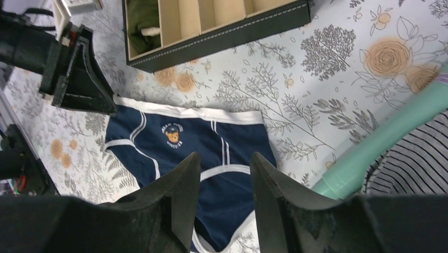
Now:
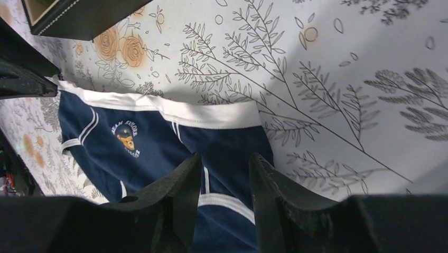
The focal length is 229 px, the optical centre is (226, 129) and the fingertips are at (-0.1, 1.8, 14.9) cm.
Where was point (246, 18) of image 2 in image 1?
[259, 72]
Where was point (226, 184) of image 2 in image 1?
[243, 154]
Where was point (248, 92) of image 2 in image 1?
[257, 107]
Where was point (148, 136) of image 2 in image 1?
[190, 131]
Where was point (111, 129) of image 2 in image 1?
[162, 128]
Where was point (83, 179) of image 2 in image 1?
[114, 173]
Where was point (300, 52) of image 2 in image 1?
[285, 89]
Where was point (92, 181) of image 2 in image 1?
[129, 170]
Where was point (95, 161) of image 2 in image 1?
[141, 151]
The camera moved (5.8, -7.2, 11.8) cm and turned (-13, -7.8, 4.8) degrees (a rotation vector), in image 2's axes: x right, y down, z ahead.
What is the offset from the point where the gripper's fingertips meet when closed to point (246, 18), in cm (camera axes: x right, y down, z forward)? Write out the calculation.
Match in image 1: (259, 72)
Lens distortion: small
Corrected for the turn = (259, 72) rotated by (13, 7.8, -4.8) degrees = (288, 5)
Parallax in x = 288 - 246 = 42 px
Pixels from centre = 288 - 226 = 62 px
Depth = (focal length * move right - pixels from centre * move ahead) / parallax = (229 * 5.8 - 62 * 11.8) / 42 = (1328.2 - 731.6) / 42 = 596.6 / 42 = 14.2 cm
Right of the camera = (x - centre x) * depth / focal length = (246 - 226) * 14.2 / 229 = 1.2 cm
Down from the camera = (y - centre y) * depth / focal length = (18 - 129) * 14.2 / 229 = -6.9 cm
Offset = (right, down, depth) - fingertips = (1.2, -6.9, 14.2) - (-0.1, 1.8, 14.9) = (1.3, -8.7, -0.7) cm
Between the fingers? no
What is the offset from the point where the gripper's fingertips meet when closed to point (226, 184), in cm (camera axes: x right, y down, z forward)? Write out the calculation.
Match in image 1: (243, 154)
Lens distortion: small
Corrected for the turn = (243, 154) rotated by (13, 7.8, -4.8) degrees = (275, 99)
Parallax in y = 99 - 184 = -85 px
Pixels from centre = 99 - 129 = -30 px
Depth = (focal length * move down - pixels from centre * move ahead) / parallax = (229 * (-7.2) - (-30) * 11.8) / (-85) = (-1648.8 - (-354)) / (-85) = -1294.8 / (-85) = 15.2 cm
Right of the camera = (x - centre x) * depth / focal length = (226 - 226) * 15.2 / 229 = 0.0 cm
Down from the camera = (y - centre y) * depth / focal length = (184 - 129) * 15.2 / 229 = 3.7 cm
Offset = (right, down, depth) - fingertips = (0.0, 3.7, 15.2) - (-0.1, 1.8, 14.9) = (0.1, 1.9, 0.3) cm
Between the fingers? maybe
